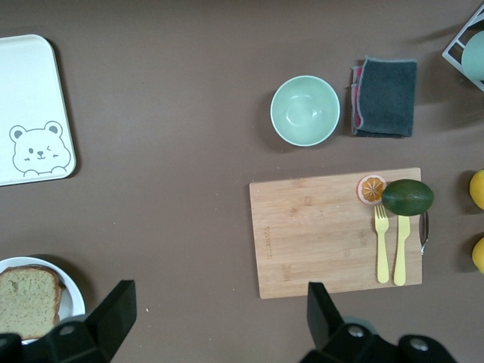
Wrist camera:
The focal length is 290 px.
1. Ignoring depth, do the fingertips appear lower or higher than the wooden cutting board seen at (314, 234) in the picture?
lower
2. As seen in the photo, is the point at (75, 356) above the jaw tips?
no
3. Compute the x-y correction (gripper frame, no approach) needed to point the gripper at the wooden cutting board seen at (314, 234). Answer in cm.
right 15.4, down 8.9
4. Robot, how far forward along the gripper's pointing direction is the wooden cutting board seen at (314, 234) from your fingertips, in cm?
39.9
